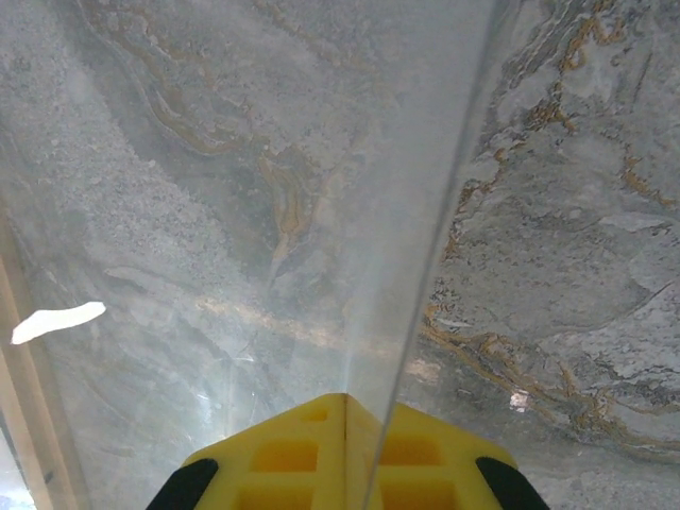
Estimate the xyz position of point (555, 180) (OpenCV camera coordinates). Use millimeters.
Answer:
(59, -21, 114)

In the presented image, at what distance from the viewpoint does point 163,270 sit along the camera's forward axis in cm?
16.7

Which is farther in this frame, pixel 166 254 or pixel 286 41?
pixel 166 254

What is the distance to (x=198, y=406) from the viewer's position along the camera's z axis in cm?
18.5

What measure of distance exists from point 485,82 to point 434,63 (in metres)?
0.015

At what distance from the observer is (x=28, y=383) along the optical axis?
209mm

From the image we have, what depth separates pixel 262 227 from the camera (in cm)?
14.7

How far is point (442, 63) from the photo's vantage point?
114 millimetres

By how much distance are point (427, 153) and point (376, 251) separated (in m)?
0.035

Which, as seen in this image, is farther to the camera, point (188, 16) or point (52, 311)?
point (52, 311)

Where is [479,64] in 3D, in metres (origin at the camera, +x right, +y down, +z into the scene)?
(0.037, -0.052, 0.111)

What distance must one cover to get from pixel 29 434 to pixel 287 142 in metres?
0.209

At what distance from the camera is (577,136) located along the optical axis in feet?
0.359

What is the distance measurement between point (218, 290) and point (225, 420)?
6.3cm

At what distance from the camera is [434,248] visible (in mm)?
128

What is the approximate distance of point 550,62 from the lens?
0.106 metres

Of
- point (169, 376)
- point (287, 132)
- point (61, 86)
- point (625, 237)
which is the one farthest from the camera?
point (169, 376)

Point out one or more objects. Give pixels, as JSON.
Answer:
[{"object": "clear pane", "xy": [267, 213]}]
